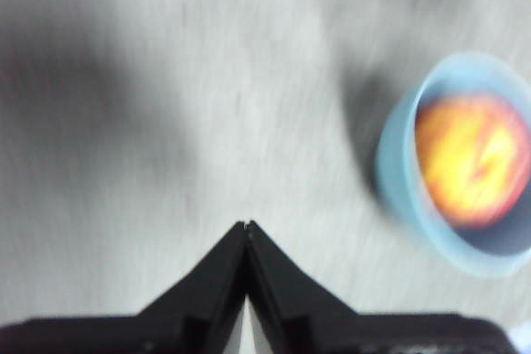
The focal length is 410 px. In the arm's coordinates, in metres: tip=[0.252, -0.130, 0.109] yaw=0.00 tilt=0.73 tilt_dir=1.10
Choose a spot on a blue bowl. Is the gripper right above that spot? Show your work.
Blue bowl: pixel (397, 160)
Going straight down, the gripper lands at: (176, 249)
Offset right in the picture ≈ 0.112 m
Offset up in the picture ≈ 0.047 m
Picture right, in the arm's axes = (cos(yaw), sin(yaw)) = (cos(0.00), sin(0.00)) = (1.000, 0.000)
Picture up, in the arm's axes = (-sin(yaw), cos(yaw)) = (0.000, 1.000)
Move = offset right × picture right + offset up × picture up = 0.112 × (1.000, 0.000) + 0.047 × (0.000, 1.000) = (0.112, 0.047) m
New position = tip + move = (0.252, -0.130) + (0.112, 0.047) = (0.364, -0.083) m
Distance to move = √(0.112² + 0.047²) = 0.121 m
Lined up (within 0.02 m)? 0.121 ≥ 0.02, so no
